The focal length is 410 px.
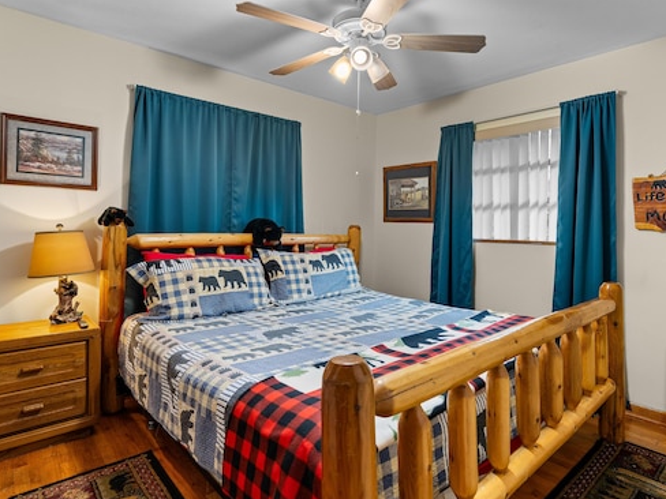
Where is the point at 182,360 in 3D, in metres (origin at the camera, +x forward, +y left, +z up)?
(1.82, 0.65, -0.48)

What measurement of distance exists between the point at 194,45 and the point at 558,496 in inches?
128

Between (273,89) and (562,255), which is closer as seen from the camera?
(562,255)

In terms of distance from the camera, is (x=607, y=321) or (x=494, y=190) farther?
(x=494, y=190)

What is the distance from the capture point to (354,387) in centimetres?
88

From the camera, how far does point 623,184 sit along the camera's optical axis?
2675 millimetres

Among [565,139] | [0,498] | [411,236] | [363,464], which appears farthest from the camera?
[411,236]

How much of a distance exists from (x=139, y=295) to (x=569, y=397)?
2.52 meters

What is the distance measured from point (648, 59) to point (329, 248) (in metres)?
2.61

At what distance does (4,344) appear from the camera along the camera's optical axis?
208 centimetres

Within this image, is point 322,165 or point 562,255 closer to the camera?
point 562,255

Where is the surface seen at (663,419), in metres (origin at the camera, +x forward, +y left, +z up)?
(2.51, -2.03, -1.04)

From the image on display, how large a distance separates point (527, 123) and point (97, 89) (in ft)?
10.0

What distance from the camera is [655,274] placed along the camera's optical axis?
2.55 m

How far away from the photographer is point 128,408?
2.66m

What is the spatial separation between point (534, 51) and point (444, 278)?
1866mm

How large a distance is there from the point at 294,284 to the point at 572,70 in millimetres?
2500

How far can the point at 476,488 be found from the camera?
1.26m

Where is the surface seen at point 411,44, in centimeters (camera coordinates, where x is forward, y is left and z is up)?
(198, -39, 101)

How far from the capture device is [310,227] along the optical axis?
382 centimetres

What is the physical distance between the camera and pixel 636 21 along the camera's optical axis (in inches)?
89.0

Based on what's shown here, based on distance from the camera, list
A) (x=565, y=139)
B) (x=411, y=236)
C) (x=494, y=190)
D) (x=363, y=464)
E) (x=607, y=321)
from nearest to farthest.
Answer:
(x=363, y=464) < (x=607, y=321) < (x=565, y=139) < (x=494, y=190) < (x=411, y=236)

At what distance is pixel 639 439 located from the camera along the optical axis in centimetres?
234
